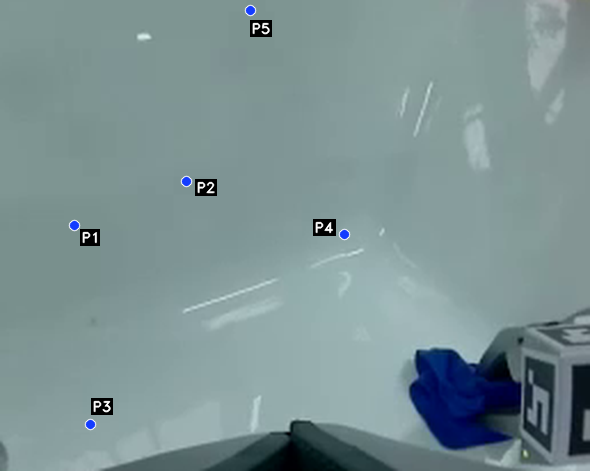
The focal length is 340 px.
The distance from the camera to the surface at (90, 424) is 265 mm.
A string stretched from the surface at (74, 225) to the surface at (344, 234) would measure 334 mm.
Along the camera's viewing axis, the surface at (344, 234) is 482 mm out.
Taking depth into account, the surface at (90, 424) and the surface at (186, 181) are 253 mm apart.
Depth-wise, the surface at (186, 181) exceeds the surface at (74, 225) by 51 mm.
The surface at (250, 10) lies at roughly 304 mm from the camera.
